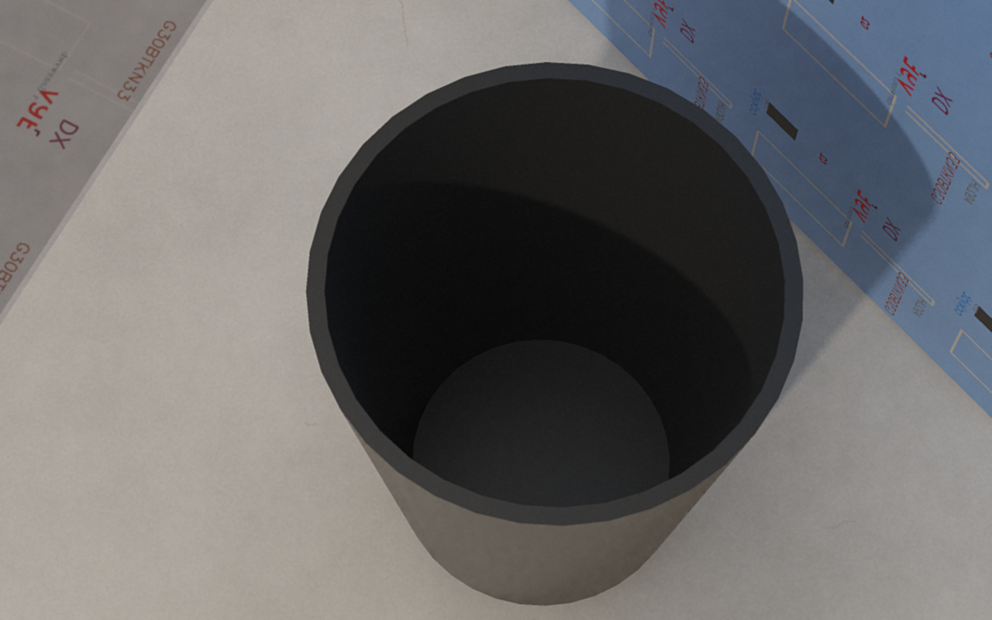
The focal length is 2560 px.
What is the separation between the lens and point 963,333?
0.492 metres

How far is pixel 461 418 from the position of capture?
1.654 ft

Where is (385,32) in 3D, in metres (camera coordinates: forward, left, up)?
(0.539, 0.023, 0.058)

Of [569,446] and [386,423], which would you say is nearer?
[386,423]

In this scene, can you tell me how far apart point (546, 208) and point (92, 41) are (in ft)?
3.736

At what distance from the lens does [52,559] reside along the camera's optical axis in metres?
0.497

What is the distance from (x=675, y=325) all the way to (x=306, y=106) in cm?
10.2

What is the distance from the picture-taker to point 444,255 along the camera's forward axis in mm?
468

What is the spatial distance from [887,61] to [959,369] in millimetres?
88

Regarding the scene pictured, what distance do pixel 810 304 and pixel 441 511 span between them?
0.427 ft

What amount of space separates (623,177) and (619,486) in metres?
0.076

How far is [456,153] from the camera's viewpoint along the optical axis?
441mm

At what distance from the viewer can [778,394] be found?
16.06 inches

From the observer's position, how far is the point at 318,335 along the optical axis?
41.1 cm

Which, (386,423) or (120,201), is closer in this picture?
(386,423)

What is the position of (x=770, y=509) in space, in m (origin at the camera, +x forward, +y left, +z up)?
(0.502, -0.054, -0.039)

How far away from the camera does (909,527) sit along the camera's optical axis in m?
0.501

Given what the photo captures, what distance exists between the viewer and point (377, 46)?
1.764 feet

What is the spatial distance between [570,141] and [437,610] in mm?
103

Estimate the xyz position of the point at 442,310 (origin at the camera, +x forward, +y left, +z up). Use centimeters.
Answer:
(48.4, 1.0, 0.0)
